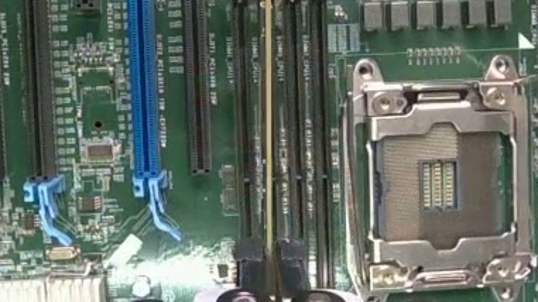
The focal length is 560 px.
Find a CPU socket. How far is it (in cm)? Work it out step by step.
Position in the image: (437, 150)
Edge pixels: (432, 82), (441, 288)
Size in the image = sqrt((441 - 432)^2 + (288 - 82)^2) = 206 px
Real size ≈ 8.3 cm
Depth = focal length * real size / size in the image = 560 * 8.3 / 206 = 22.6 cm
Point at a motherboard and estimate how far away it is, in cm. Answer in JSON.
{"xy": [216, 40], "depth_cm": 22.0}
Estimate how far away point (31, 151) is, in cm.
21.5
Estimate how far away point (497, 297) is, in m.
0.227
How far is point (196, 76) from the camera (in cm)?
21.8
